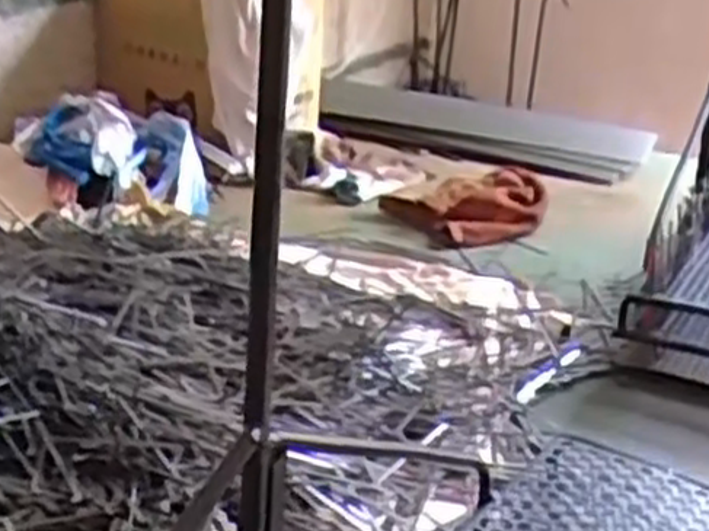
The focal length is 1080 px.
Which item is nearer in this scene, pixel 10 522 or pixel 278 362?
pixel 10 522

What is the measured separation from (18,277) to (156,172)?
2.110 ft

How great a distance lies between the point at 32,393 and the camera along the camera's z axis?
768 mm

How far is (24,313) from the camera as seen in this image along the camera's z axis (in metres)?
0.759

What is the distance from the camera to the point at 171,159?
1.496 metres

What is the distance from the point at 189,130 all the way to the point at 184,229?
16.54 inches

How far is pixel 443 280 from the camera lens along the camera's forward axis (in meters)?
1.183

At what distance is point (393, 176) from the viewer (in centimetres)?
157.6

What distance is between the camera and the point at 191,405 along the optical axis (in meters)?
0.783

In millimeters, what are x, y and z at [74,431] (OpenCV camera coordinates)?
(-184, 109, 714)

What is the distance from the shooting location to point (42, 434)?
720 millimetres

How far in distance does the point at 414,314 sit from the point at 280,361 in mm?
248

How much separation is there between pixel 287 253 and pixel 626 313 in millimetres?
412

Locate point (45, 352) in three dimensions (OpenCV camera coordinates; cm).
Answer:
(-21.6, 6.1, 76.1)

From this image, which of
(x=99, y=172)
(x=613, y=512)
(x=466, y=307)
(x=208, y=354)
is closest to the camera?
(x=613, y=512)

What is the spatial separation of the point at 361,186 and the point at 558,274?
39.5 cm

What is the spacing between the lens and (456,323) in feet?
3.532

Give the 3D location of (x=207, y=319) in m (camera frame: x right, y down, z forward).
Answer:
(-0.126, 0.046, 0.931)

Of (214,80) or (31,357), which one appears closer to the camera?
(31,357)

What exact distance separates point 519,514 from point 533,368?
0.372m

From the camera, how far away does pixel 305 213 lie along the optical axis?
4.625ft

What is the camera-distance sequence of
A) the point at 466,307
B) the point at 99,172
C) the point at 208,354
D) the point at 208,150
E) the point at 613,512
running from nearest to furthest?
the point at 613,512, the point at 208,354, the point at 466,307, the point at 99,172, the point at 208,150

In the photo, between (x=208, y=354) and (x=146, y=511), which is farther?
(x=208, y=354)
